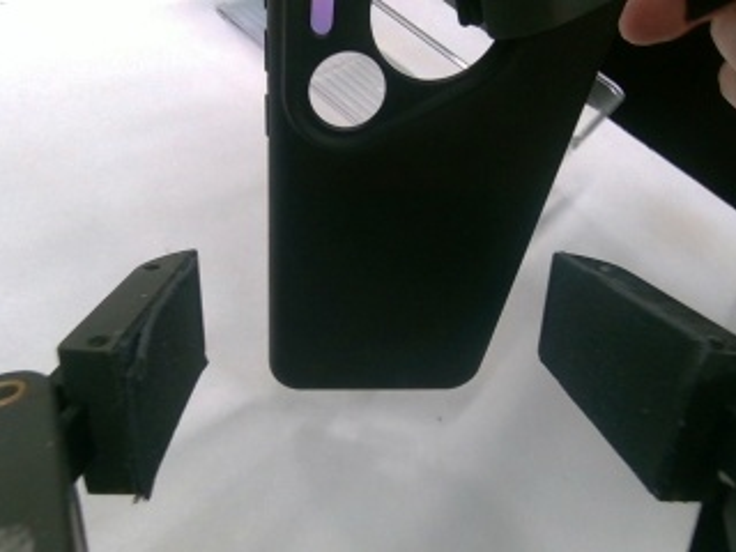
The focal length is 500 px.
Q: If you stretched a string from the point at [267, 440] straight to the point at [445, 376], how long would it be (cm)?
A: 7.1
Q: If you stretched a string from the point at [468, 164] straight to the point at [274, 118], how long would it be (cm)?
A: 4.8
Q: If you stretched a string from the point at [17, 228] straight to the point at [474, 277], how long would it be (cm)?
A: 18.4
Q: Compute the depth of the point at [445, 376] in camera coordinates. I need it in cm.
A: 17.2
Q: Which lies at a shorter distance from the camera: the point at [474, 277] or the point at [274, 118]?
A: point at [274, 118]
